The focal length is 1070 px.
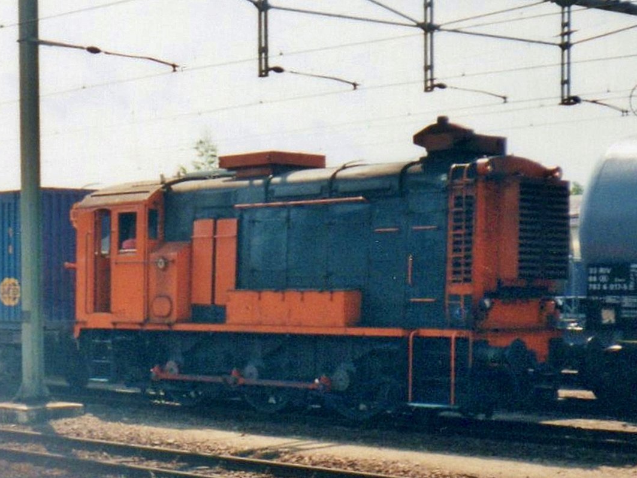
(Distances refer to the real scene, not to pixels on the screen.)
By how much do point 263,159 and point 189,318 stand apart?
288 cm

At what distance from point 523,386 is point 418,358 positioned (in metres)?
1.49

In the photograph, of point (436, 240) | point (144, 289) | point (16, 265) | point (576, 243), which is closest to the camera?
point (436, 240)

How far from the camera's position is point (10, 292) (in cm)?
2110

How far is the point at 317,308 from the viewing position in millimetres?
15453

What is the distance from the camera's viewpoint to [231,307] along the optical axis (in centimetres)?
1656

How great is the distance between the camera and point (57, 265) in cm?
2079

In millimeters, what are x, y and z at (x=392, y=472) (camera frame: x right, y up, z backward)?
(805, -2533, -11595)

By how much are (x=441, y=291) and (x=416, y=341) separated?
76cm

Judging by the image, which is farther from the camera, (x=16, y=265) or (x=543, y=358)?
(x=16, y=265)

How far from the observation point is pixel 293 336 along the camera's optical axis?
1592cm

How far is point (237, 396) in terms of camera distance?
17154 millimetres

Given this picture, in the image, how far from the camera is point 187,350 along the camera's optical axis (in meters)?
17.4

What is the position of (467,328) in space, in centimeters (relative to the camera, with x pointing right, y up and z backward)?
(195, -117, -1407)

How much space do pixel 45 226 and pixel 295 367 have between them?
719cm

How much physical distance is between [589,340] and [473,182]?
9.74 ft

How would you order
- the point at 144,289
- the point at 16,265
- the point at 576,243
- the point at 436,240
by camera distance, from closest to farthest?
the point at 436,240, the point at 144,289, the point at 16,265, the point at 576,243

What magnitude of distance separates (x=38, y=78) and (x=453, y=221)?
21.8 ft

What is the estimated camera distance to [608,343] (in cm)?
1574

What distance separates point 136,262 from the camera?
58.9ft

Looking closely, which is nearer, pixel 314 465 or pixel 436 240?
pixel 314 465

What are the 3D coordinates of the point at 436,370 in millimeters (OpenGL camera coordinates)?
(1595, -1773, -14455)

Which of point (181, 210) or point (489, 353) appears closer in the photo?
point (489, 353)
